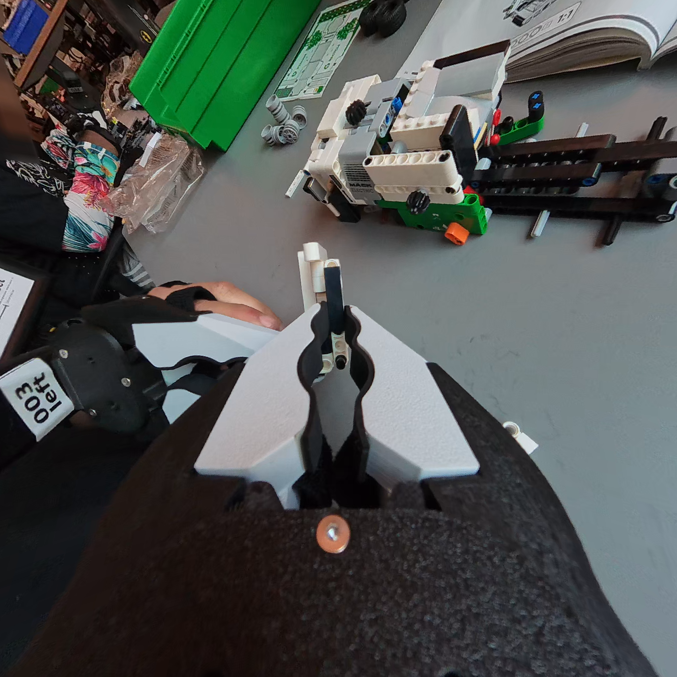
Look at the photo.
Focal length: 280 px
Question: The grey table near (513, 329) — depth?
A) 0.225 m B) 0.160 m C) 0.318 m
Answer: B

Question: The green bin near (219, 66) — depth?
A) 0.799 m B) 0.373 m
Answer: B

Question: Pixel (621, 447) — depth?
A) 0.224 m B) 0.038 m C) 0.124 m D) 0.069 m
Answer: C

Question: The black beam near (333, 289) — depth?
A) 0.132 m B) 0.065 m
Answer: A

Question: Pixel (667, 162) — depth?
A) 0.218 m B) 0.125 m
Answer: B

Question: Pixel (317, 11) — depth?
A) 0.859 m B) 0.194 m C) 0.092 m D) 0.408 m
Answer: D

